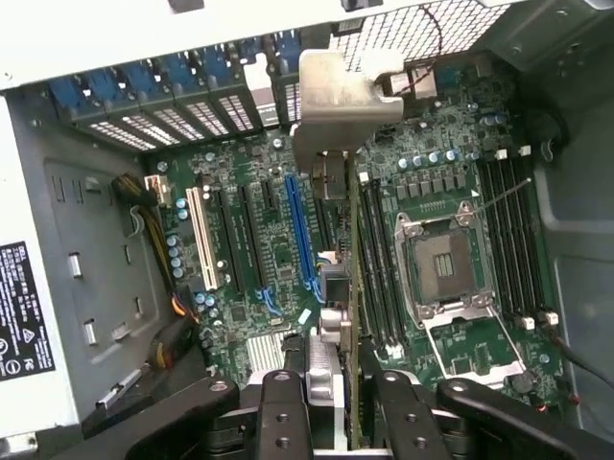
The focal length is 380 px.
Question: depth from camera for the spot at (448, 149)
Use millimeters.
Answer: 321

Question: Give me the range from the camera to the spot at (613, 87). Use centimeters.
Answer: 22.8

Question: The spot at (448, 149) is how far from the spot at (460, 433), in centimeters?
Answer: 27.1

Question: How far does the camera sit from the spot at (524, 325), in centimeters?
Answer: 31.2

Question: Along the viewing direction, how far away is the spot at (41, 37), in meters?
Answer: 0.172

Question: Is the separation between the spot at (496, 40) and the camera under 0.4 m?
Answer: yes

